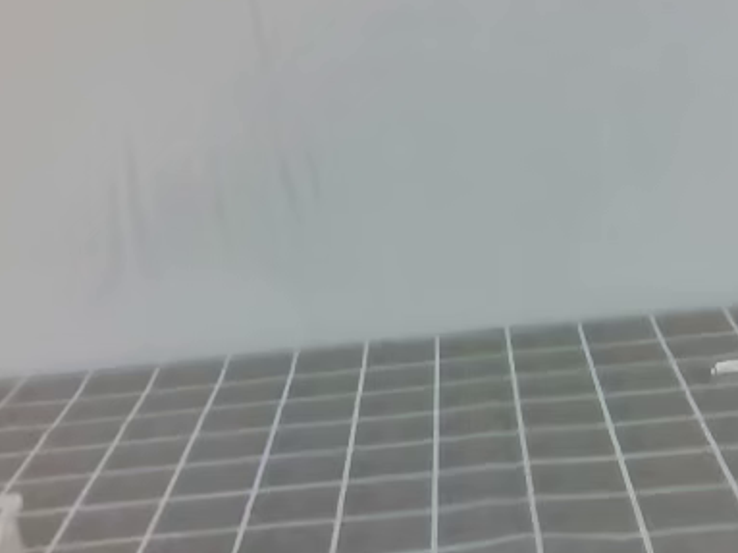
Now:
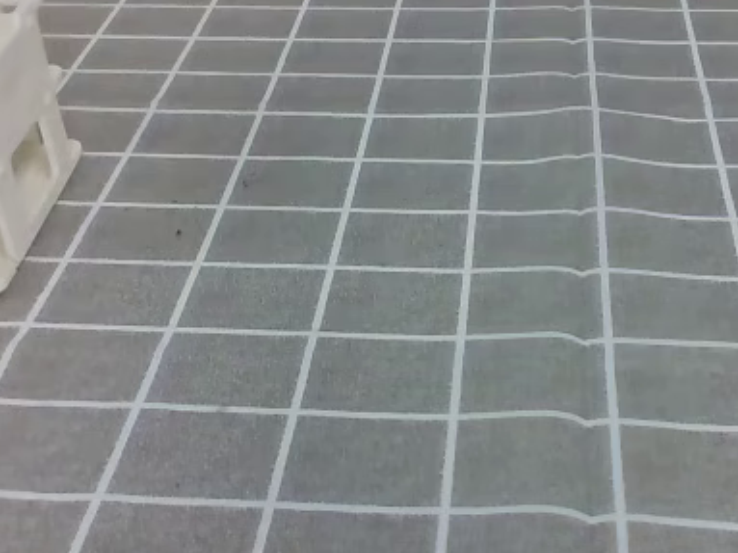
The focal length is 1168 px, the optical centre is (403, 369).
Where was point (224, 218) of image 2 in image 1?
out of view
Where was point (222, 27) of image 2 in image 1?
[190, 486]
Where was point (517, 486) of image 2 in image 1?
out of view
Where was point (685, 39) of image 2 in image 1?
[612, 454]
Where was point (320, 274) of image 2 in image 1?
out of view
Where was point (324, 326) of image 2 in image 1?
out of view
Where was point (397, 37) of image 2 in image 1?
[352, 478]
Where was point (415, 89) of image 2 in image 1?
[371, 531]
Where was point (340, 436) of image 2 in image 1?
out of view
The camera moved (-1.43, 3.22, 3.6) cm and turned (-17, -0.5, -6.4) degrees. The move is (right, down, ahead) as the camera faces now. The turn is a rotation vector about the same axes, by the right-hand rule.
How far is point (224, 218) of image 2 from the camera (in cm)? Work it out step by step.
Same point in image 1: out of view, so can't triangulate
Estimated depth ≈ 43.2 cm
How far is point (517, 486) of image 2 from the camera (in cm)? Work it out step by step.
Same point in image 1: out of view, so can't triangulate
Estimated depth ≈ 31.8 cm
